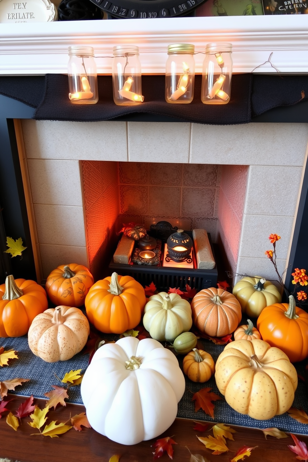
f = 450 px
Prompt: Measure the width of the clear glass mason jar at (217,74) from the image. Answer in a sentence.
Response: The width of the clear glass mason jar at (217,74) is 75 mm.

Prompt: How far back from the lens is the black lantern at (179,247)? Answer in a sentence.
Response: Seen from the camera, the black lantern at (179,247) lies at a depth of 1519 mm.

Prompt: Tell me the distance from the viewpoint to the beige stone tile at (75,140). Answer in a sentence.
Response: The estimated depth of the beige stone tile at (75,140) from the camera is 1332 mm.

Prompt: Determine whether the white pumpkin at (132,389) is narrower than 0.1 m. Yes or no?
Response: no

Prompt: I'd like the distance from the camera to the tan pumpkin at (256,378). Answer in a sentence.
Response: The camera is separated from the tan pumpkin at (256,378) by 1057 mm.

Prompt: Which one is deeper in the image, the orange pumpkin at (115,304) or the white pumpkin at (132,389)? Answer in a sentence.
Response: Ranking the white pumpkin at (132,389) and the orange pumpkin at (115,304) by depth, the farther comes out as the orange pumpkin.

